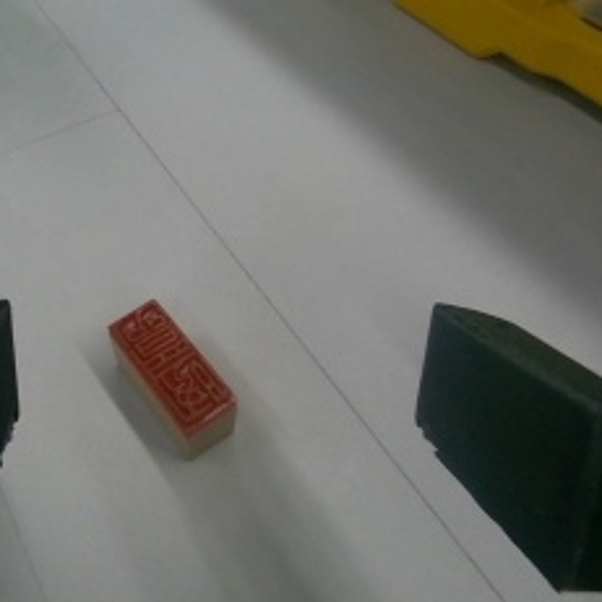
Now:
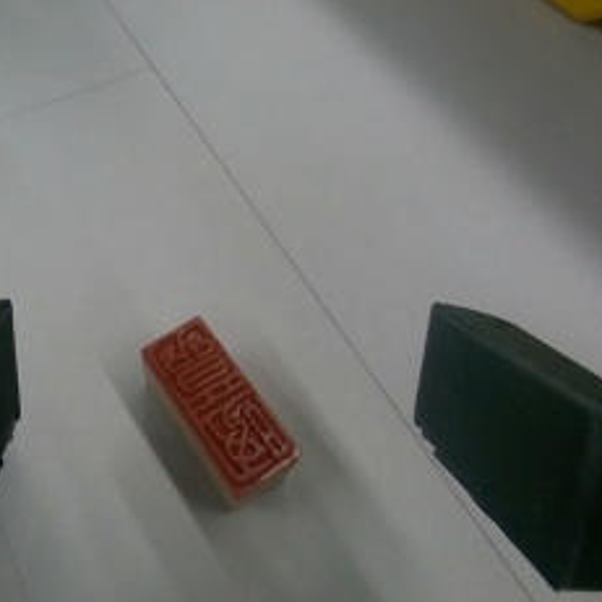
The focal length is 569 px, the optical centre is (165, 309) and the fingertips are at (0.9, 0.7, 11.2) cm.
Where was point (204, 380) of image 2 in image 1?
[158, 346]
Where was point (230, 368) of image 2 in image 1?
[179, 336]
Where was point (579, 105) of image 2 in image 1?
[477, 124]
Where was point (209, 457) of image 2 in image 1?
[163, 405]
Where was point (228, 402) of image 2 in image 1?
[177, 362]
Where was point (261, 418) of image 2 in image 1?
[204, 373]
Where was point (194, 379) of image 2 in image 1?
[150, 346]
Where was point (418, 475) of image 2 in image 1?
[344, 424]
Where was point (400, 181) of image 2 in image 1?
[329, 191]
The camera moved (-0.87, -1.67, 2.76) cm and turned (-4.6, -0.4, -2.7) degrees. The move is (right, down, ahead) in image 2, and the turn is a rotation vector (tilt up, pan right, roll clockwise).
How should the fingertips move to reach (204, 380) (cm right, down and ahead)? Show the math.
In image 1: (158, 346)
Lens distortion: small
Without the rotation = (158, 346) rotated by (4.6, 0.4, 2.7) degrees = (161, 300)
Parallax in y = 300 - 380 = -80 px
Pixels from centre = 300 - 309 = -9 px
Depth = (focal length * move down - pixels from centre * move ahead) / parallax = (569 * (-1.67) - (-9) * 2.76) / (-80) = (-950.23 - (-24.84)) / (-80) = -925.39 / (-80) = 11.6 cm
Right of the camera = (x - centre x) * depth / focal length = (204 - 165) * 11.6 / 569 = 0.8 cm
Down from the camera = (y - centre y) * depth / focal length = (380 - 309) * 11.6 / 569 = 1.4 cm
From the fingertips = (right, down, depth) - fingertips = (0.8, 1.4, 11.6) - (0.9, 0.7, 11.2) = (-0.1, 0.7, 0.4) cm
Between the fingers? yes
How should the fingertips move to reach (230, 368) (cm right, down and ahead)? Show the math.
In image 1: (179, 336)
Lens distortion: small
Without the rotation = (179, 336) rotated by (4.6, 0.4, 2.7) degrees = (183, 291)
Parallax in y = 291 - 368 = -77 px
Pixels from centre = 291 - 309 = -18 px
Depth = (focal length * move down - pixels from centre * move ahead) / parallax = (569 * (-1.67) - (-18) * 2.76) / (-77) = (-950.23 - (-49.68)) / (-77) = -900.55 / (-77) = 11.7 cm
Right of the camera = (x - centre x) * depth / focal length = (230 - 165) * 11.7 / 569 = 1.3 cm
Down from the camera = (y - centre y) * depth / focal length = (368 - 309) * 11.7 / 569 = 1.2 cm
From the fingertips = (right, down, depth) - fingertips = (1.3, 1.2, 11.7) - (0.9, 0.7, 11.2) = (0.4, 0.5, 0.5) cm
Between the fingers? yes
